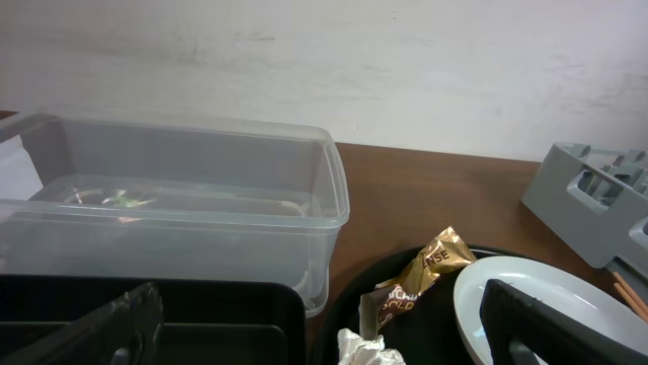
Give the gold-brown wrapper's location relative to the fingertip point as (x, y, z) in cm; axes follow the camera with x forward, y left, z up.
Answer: [23.7, -12.2, -4.0]
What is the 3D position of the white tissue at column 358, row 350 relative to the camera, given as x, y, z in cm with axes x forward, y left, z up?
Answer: [21.2, -2.2, -10.8]
